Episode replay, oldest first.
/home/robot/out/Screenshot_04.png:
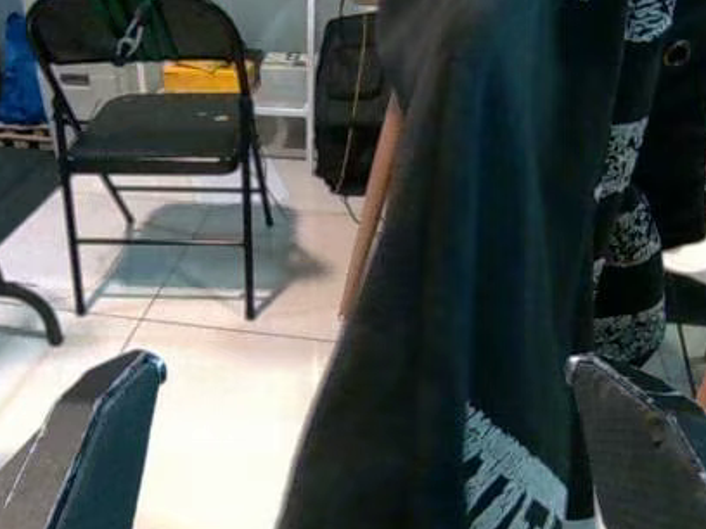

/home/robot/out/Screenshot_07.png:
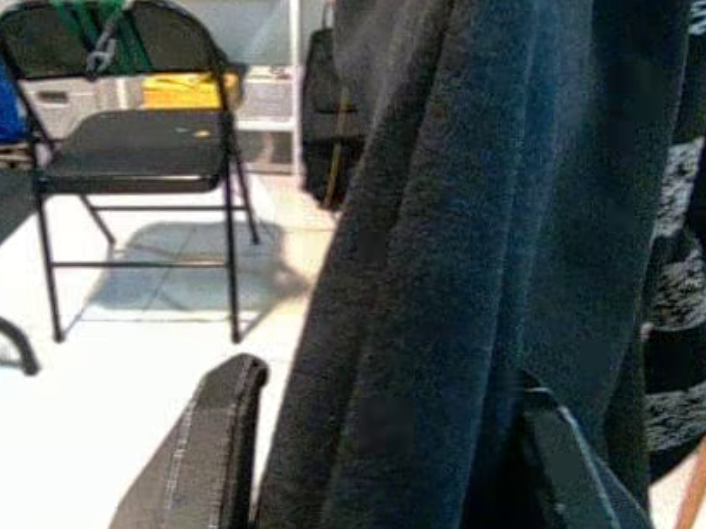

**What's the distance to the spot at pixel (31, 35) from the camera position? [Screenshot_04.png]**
4.1 feet

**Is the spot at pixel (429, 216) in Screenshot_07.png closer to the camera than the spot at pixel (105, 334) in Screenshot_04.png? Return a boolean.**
true

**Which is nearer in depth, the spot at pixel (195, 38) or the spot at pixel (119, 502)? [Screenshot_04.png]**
the spot at pixel (119, 502)

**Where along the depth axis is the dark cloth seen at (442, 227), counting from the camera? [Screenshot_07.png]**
0.2 feet

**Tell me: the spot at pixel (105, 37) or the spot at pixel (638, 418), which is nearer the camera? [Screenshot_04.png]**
the spot at pixel (638, 418)

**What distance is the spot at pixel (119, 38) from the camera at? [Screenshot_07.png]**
3.8 feet

